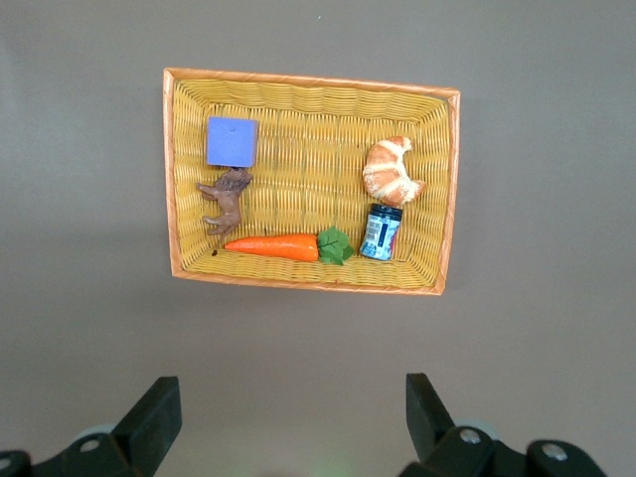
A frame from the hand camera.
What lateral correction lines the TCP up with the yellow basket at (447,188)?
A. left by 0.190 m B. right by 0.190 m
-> B.
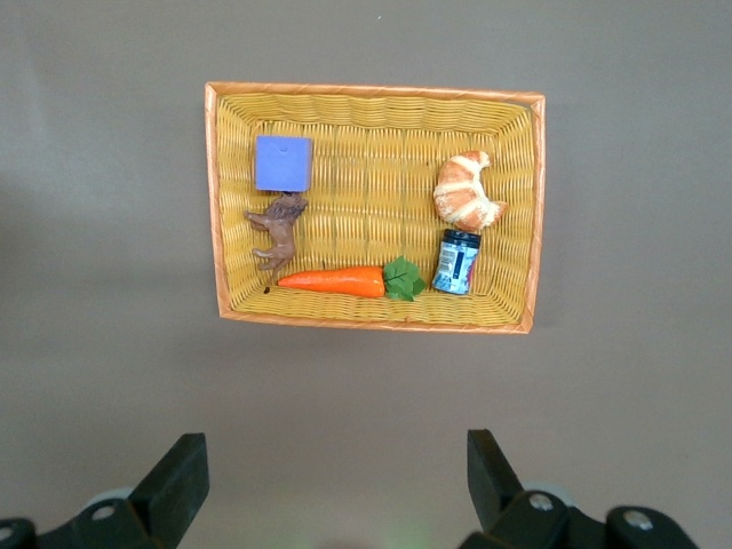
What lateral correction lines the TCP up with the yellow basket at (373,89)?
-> Right by 0.019 m
